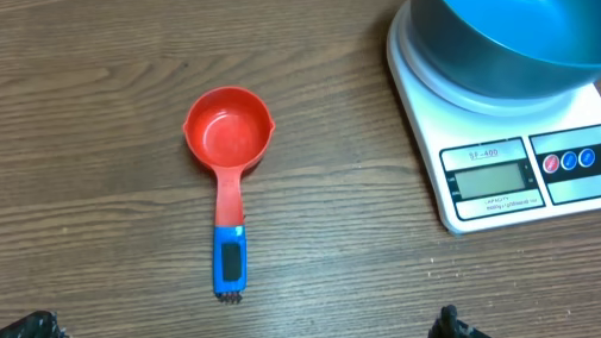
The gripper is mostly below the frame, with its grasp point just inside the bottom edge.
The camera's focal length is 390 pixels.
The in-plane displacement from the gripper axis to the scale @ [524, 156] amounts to 20.9 cm right and 2.8 cm down.
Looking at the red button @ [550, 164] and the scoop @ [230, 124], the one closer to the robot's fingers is the scoop.
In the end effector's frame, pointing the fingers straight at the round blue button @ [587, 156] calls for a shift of 25.9 cm right and 2.8 cm down.
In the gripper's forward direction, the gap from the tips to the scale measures 20.4 cm.
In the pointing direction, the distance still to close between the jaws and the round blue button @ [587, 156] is 20.6 cm.
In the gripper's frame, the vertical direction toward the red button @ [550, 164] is down.
